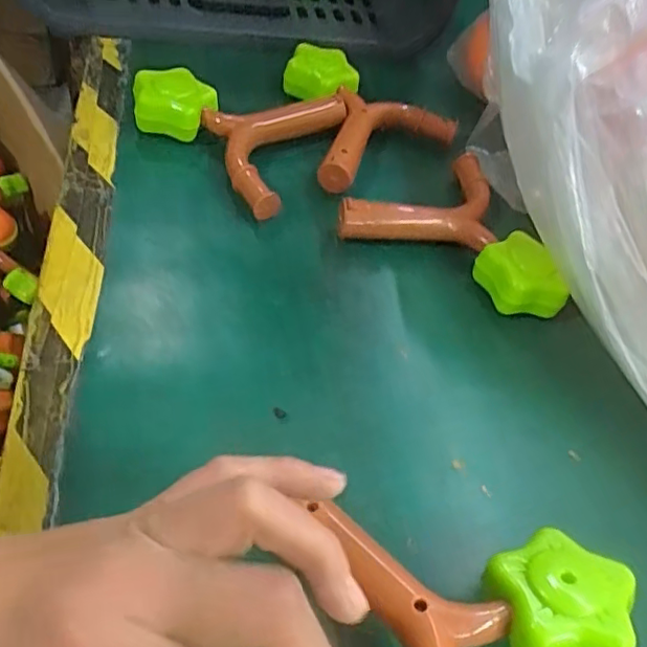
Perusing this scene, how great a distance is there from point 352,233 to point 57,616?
35.9 cm

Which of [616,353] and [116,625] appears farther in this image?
[616,353]

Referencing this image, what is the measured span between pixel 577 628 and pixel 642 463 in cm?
16.4

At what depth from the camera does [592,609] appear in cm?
27.5

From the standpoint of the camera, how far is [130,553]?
0.578 ft

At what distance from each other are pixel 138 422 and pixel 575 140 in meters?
0.324

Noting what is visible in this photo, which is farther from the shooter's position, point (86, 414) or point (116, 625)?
point (86, 414)

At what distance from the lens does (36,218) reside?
1.213 metres

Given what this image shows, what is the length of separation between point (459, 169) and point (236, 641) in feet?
1.484

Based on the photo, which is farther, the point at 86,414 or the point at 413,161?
the point at 413,161

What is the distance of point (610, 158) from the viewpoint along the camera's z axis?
388 millimetres

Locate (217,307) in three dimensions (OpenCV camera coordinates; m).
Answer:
(-0.075, -0.011, 0.441)

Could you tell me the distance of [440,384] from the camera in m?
0.430

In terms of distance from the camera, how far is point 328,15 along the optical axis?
0.675 metres

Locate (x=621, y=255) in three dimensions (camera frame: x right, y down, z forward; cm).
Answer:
(18.4, -4.2, 38.6)

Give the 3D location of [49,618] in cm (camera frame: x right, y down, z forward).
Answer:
(-6.9, 7.5, 15.8)

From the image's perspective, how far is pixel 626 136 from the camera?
0.380 m

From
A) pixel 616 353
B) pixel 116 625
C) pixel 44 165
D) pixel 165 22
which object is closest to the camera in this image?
pixel 116 625

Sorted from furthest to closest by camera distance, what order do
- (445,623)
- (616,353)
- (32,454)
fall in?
(616,353) > (32,454) > (445,623)

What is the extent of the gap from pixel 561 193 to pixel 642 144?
2.21 inches

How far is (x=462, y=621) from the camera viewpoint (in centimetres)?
28.5

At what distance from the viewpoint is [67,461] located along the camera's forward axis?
0.343m

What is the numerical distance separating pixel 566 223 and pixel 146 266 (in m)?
0.300
